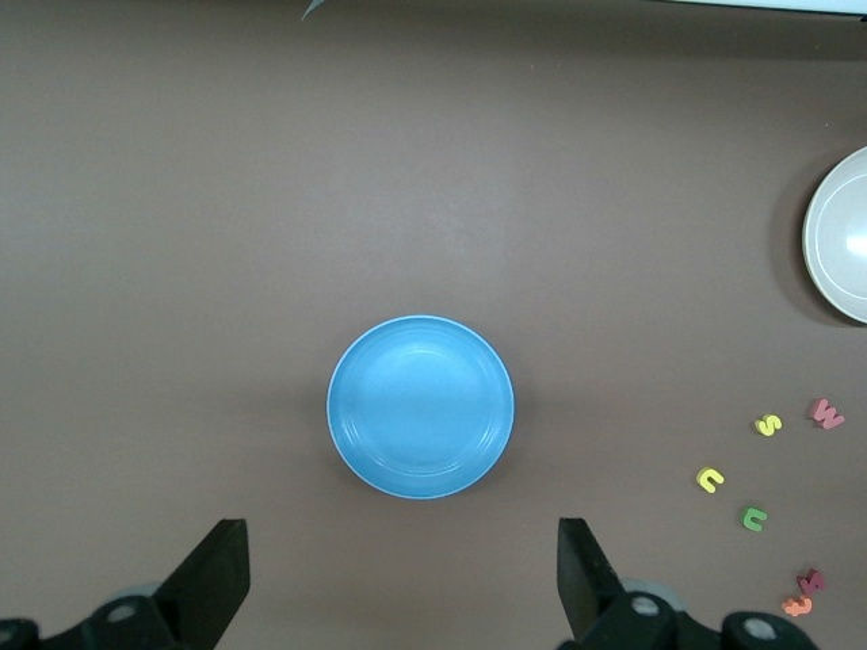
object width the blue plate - 7.8in
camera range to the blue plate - 22.5in
